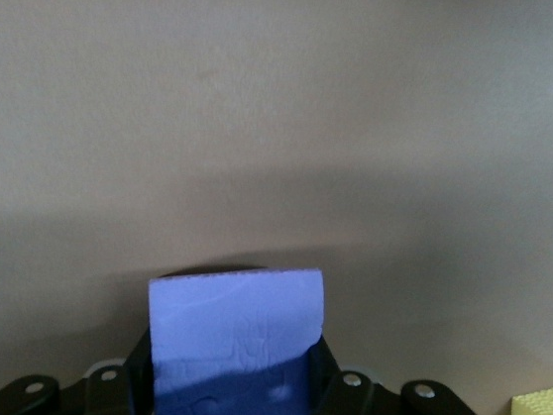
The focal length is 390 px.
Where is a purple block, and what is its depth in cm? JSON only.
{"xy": [233, 335], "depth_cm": 12.5}
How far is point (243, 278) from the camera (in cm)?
12.7
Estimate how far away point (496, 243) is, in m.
0.236
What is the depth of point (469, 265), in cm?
23.2
